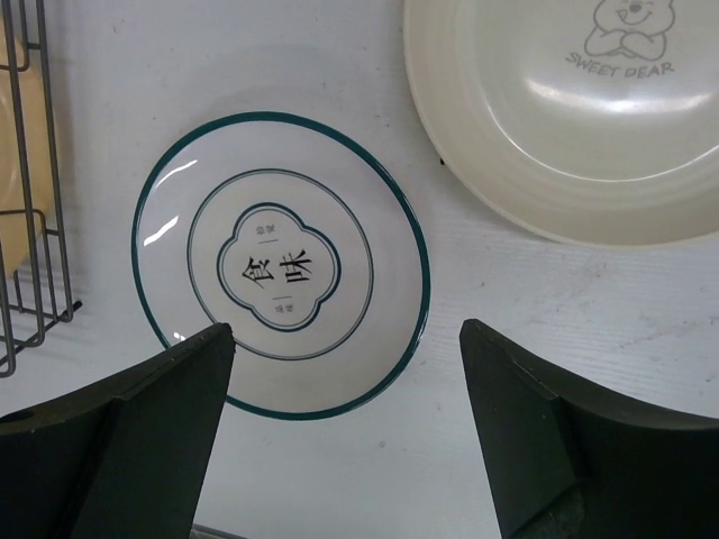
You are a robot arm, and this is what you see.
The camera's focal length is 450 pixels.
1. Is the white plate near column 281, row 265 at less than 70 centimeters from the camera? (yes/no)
yes
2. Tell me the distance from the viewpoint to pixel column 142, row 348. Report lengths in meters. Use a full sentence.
From the viewpoint of this photo, pixel column 142, row 348 is 0.317 meters away.
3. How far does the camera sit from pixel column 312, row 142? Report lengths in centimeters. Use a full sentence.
The camera sees pixel column 312, row 142 at a depth of 24.1 centimeters.
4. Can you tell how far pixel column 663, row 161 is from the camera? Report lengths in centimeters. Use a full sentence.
From where the picture was taken, pixel column 663, row 161 is about 21.6 centimeters away.
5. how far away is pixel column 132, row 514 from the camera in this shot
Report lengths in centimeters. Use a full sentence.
Measured from the camera, pixel column 132, row 514 is 8.4 centimeters away.
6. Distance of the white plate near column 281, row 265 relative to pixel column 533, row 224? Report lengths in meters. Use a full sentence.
The 3D distance between pixel column 533, row 224 and the white plate near column 281, row 265 comes to 0.144 meters.
